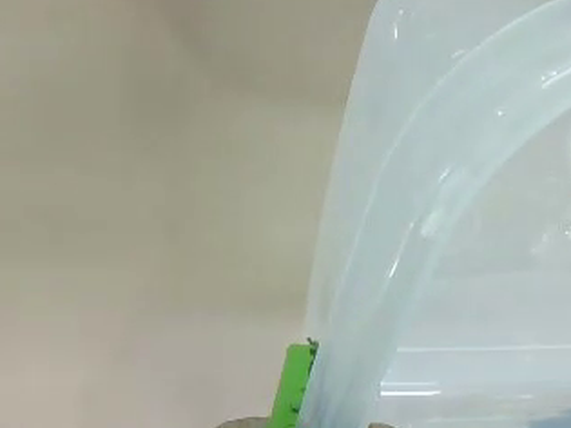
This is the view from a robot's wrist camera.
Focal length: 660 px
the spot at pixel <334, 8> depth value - 0.279 m.
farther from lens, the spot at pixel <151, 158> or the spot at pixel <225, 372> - The spot at pixel <225, 372>.
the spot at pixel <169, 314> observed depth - 0.351 m.
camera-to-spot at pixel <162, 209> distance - 0.318 m.
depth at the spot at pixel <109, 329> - 0.350 m.
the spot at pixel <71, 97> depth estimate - 0.282 m.
